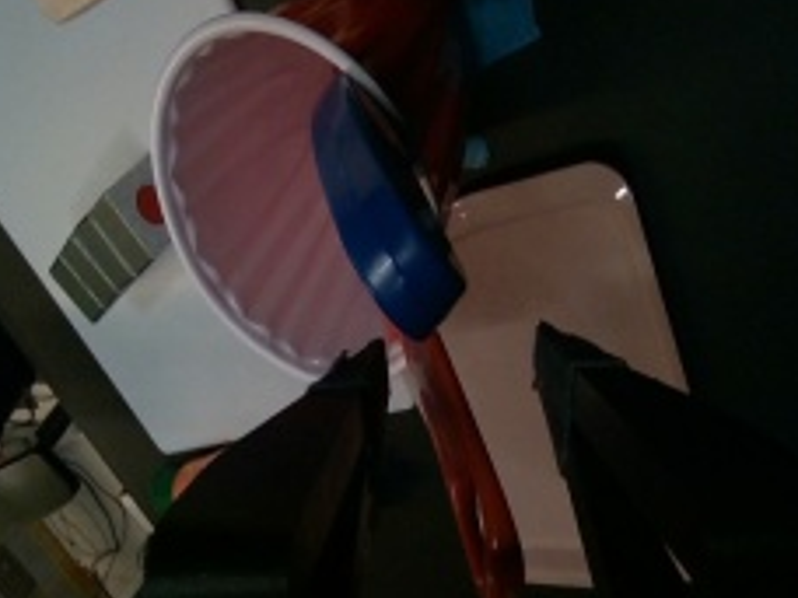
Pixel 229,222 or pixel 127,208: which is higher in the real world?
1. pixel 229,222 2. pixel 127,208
1.
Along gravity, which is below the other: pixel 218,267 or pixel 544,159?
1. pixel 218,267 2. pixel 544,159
2.
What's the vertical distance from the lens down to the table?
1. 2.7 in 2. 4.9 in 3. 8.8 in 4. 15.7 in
3.
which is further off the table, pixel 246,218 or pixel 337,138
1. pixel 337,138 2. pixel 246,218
1.
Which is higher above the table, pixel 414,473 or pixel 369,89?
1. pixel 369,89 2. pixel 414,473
1.
